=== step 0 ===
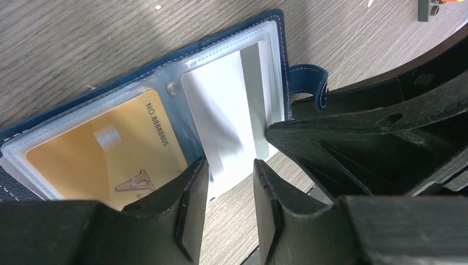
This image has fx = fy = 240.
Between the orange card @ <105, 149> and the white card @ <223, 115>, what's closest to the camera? the orange card
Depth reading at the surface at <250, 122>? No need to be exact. 156 millimetres
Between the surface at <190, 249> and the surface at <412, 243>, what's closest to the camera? the surface at <412, 243>
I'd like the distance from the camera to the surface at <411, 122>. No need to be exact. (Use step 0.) 87 millimetres
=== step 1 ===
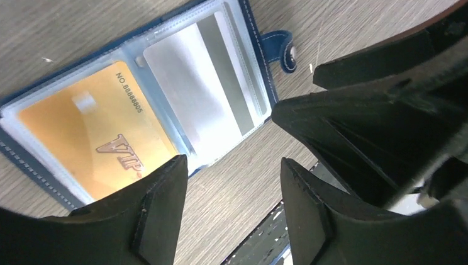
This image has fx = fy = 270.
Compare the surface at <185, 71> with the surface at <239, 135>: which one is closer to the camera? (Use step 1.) the surface at <185, 71>
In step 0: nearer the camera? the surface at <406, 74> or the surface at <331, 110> the surface at <406, 74>
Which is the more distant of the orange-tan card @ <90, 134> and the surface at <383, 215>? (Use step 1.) the orange-tan card @ <90, 134>
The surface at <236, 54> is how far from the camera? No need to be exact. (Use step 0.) 132 millimetres
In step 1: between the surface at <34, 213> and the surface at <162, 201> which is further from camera the surface at <34, 213>
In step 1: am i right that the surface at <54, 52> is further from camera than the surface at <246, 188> nope
